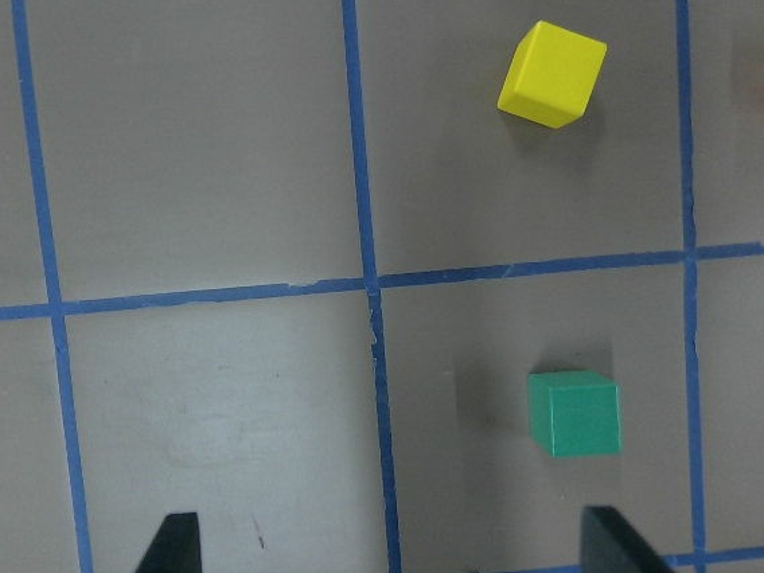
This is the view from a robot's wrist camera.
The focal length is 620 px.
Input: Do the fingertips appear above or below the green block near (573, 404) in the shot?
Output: below
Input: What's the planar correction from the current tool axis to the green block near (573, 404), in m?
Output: 0.151 right, 0.044 down
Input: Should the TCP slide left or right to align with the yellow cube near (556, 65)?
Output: right
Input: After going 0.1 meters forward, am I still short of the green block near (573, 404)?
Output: yes
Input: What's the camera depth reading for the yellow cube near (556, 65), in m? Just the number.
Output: 0.412
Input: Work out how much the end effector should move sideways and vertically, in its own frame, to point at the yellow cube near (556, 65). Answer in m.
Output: 0.133 right, 0.185 up
